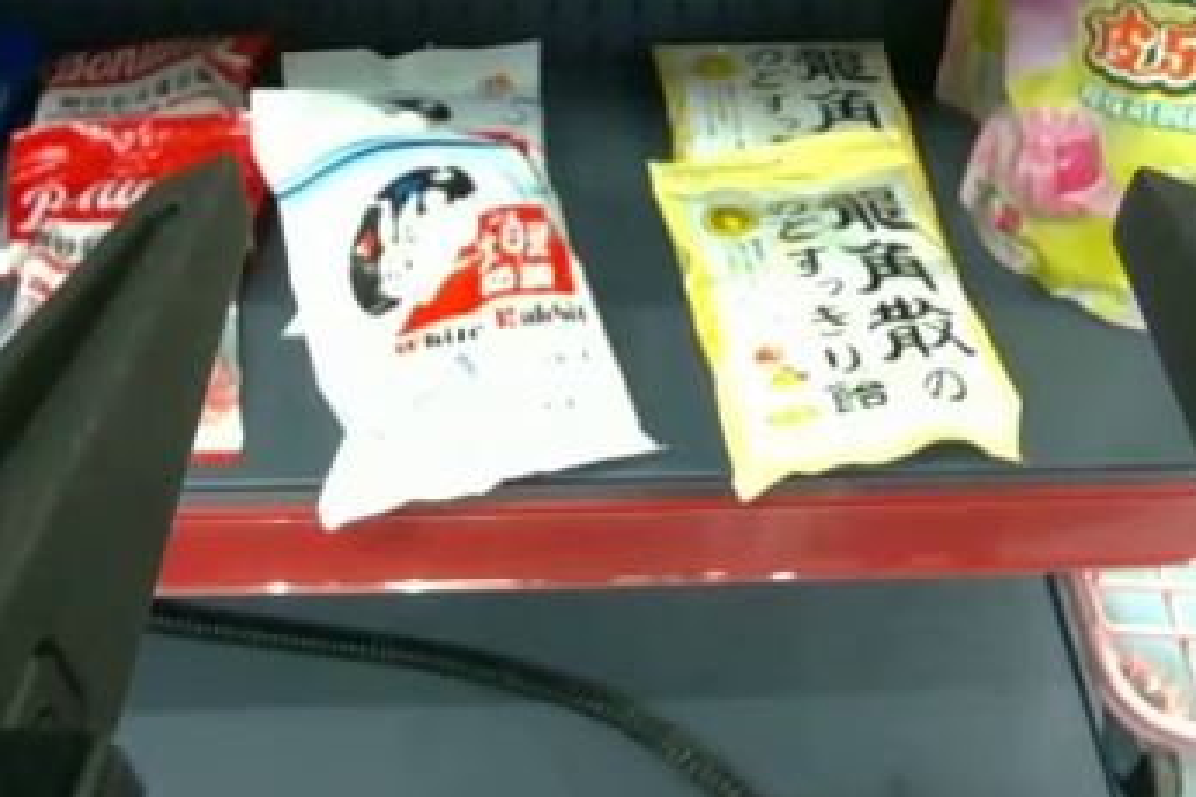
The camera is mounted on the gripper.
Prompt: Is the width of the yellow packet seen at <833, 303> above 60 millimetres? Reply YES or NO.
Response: YES

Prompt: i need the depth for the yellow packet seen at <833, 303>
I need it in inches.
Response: Roughly 19.0 inches

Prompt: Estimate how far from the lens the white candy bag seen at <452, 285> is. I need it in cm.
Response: Roughly 45.8 centimetres

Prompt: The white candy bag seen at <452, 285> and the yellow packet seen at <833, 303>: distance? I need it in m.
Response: Roughly 0.160 metres

